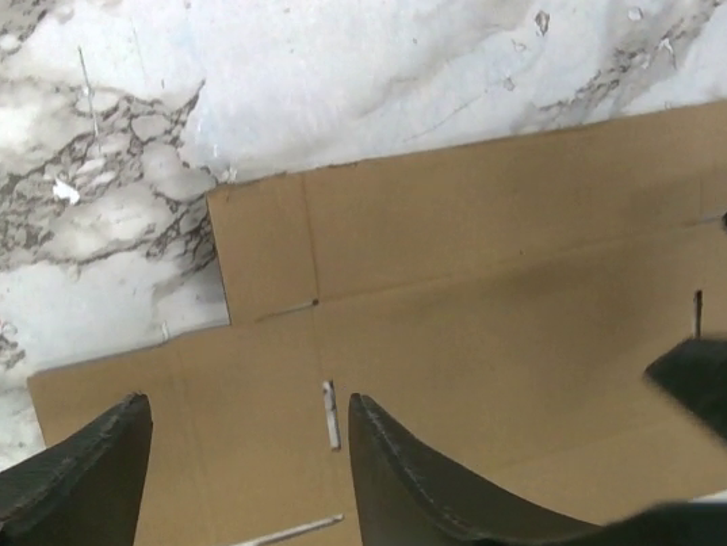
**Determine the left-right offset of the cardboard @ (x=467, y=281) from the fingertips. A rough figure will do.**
8 cm right

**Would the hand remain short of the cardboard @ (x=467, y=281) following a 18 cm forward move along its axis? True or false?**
false

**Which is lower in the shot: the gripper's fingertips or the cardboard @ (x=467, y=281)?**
the gripper's fingertips

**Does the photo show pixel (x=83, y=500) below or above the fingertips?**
below

